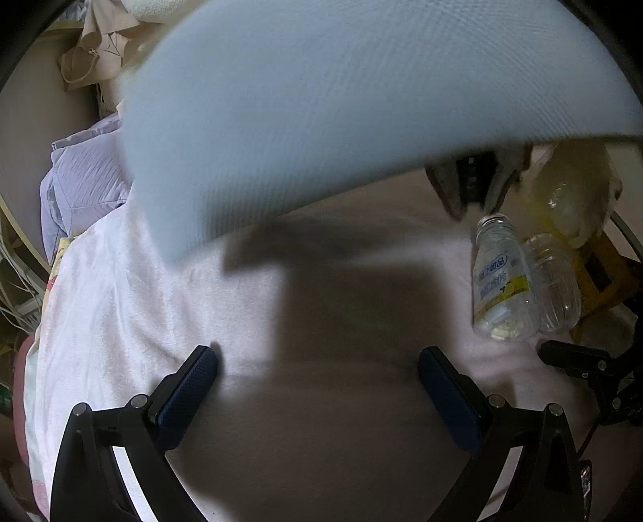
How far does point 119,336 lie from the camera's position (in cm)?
10.9

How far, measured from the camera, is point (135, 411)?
5.1cm

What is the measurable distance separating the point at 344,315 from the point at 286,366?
3.7cm

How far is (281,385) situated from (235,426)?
28mm

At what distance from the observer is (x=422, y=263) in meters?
0.138

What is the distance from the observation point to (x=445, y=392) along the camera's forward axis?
0.242 feet

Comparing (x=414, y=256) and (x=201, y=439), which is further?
(x=414, y=256)

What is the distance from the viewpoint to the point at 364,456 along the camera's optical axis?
0.260 feet

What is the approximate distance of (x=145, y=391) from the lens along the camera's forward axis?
91mm

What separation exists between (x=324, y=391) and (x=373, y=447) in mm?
33

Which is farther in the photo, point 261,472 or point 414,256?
point 414,256

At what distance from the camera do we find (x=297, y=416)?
0.091 m

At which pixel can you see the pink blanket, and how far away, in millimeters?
(120,305), 120 millimeters

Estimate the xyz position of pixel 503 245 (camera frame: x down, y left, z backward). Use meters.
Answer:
(-0.018, -0.100, -0.106)

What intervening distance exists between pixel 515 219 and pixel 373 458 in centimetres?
22.0

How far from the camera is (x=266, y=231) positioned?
15.3 centimetres

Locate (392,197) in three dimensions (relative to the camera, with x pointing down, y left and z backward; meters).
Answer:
(-0.062, -0.057, -0.176)

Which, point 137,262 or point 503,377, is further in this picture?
point 137,262
